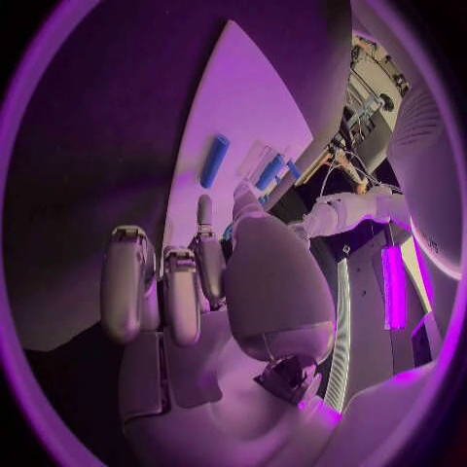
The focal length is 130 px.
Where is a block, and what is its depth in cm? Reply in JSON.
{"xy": [214, 161], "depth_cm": 11.7}
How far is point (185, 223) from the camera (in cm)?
20.0
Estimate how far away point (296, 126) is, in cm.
19.4
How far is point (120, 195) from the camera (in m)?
0.09
